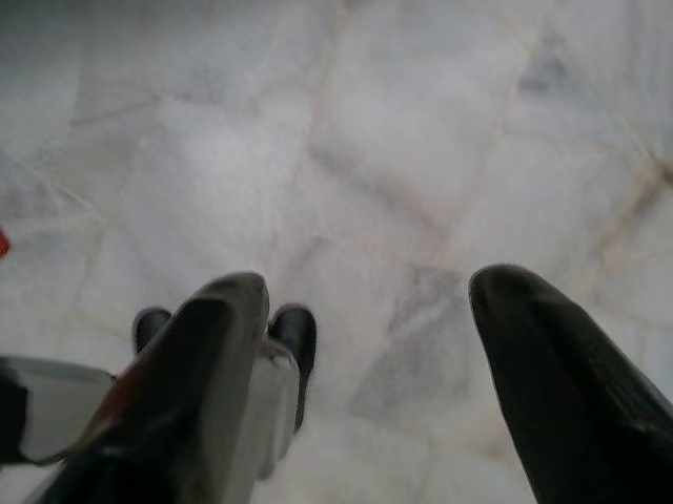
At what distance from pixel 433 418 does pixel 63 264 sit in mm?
620

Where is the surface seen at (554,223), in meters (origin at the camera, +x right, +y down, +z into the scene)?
(0.328, -0.040, 0.634)

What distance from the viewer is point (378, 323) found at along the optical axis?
64.3cm

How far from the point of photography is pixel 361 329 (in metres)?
0.64

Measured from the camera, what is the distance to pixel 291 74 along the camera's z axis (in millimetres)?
660

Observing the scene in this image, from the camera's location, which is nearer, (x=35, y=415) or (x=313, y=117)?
(x=35, y=415)

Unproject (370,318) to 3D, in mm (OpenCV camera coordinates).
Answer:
(51, 105, 644)

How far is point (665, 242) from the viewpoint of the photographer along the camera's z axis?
2.057 feet

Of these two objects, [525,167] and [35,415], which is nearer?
[35,415]

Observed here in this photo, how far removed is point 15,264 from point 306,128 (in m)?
0.51

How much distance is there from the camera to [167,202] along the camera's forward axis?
0.66 metres

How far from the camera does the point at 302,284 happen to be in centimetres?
64.8

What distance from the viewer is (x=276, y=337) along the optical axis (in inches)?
24.03

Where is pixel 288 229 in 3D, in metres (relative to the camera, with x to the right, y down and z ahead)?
(-0.074, -0.031, 0.651)

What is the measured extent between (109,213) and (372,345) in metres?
0.46

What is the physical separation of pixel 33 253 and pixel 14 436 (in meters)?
0.41

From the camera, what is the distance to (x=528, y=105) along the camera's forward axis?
0.64 metres

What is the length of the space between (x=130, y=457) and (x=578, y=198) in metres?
0.69

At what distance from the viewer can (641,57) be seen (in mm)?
636

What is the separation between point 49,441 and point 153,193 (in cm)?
38.8
